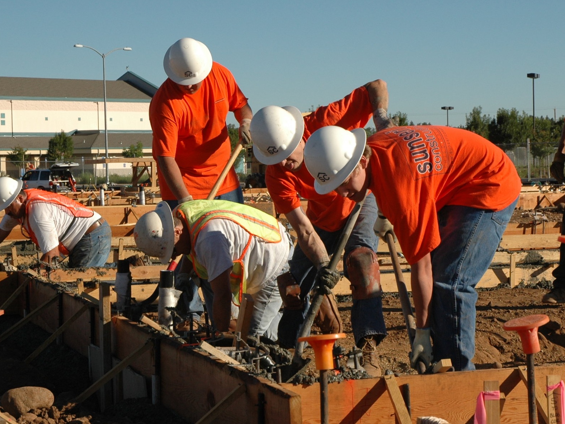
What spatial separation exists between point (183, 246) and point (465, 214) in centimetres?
162

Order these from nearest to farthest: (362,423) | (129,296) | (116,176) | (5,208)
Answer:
(362,423) → (129,296) → (5,208) → (116,176)

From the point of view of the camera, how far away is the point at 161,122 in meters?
5.45

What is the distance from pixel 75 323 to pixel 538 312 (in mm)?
3532

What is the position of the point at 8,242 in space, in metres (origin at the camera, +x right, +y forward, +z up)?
(-3.51, 10.35, -0.39)

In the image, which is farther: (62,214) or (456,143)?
(62,214)

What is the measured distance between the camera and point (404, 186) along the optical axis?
3361 millimetres

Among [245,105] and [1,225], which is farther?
[1,225]

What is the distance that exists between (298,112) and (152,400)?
6.15 ft

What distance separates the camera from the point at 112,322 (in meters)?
5.02

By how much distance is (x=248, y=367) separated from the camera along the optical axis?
354cm

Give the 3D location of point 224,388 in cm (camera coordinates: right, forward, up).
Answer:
(-26, 357, -79)

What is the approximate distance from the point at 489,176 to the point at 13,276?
482 cm

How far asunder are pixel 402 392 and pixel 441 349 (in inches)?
22.5

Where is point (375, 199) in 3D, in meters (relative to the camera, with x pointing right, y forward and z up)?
(0.45, 3.77, 0.06)

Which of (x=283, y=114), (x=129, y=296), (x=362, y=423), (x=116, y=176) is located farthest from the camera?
(x=116, y=176)

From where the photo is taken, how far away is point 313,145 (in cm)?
350

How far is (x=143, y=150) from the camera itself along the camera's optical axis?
66.4 meters

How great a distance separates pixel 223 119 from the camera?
575 cm

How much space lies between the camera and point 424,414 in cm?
332

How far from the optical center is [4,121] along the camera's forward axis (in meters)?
67.6

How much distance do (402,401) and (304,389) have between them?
0.40 meters

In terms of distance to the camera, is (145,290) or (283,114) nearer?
(283,114)
